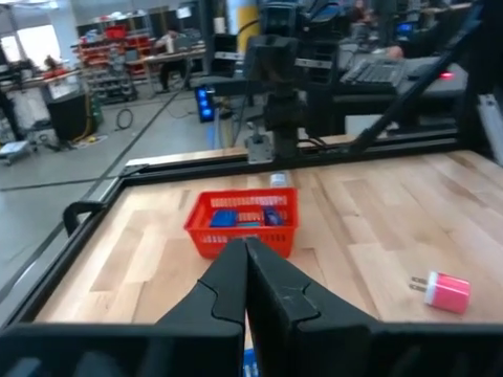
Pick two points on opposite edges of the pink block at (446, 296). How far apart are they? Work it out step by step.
True span ≈ 3.5 cm
Edges: (443, 310), (452, 277)
Apparent span = √((452 − 443)² + (310 − 277)²) = 34 px
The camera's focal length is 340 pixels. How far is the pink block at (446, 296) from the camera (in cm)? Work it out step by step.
Depth = focal length × true span ÷ apparent span = 340 × 3.5 ÷ 34 = 35.0 cm
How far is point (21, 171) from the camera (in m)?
3.526
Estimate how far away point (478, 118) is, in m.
0.639
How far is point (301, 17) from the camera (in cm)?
48.0
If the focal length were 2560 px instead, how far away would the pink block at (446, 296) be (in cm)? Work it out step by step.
Depth = focal length × true span ÷ apparent span = 2560 × 3.5 ÷ 34 = 263.5 cm
